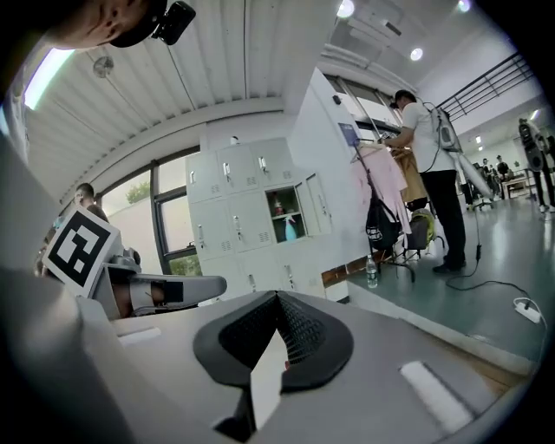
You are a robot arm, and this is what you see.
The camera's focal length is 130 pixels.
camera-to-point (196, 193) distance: 36.3in
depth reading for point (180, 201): 55.6in
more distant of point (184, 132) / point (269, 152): point (184, 132)
